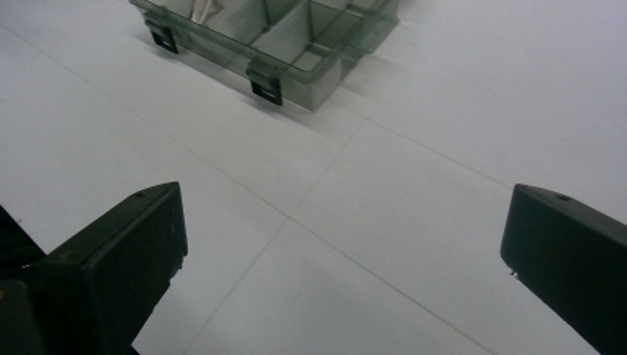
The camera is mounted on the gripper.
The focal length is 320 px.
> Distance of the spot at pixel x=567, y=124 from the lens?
It's 21.9 cm away.
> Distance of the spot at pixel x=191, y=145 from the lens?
It's 23.9 cm away.
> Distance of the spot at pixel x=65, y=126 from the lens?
It's 25.9 cm away.
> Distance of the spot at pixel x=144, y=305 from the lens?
It's 7.0 cm away.
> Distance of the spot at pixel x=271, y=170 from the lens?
It's 22.2 cm away.
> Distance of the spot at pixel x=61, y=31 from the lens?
It's 32.0 cm away.
